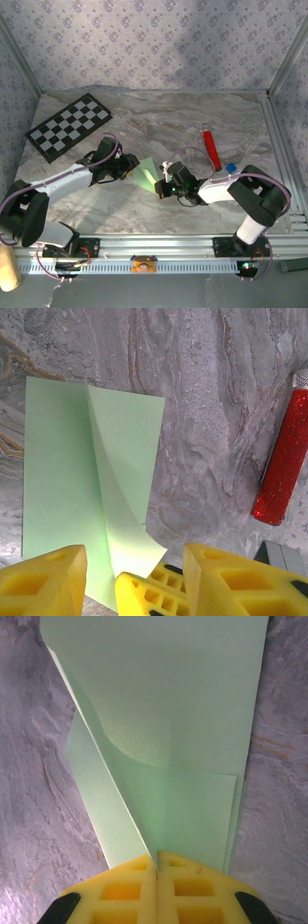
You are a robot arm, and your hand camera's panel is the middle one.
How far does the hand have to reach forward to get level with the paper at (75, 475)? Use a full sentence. Projected onto the approach axis, the distance from the fingertips to the paper at (75, 475) comes to 2.6 inches.
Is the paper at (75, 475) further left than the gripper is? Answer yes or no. yes
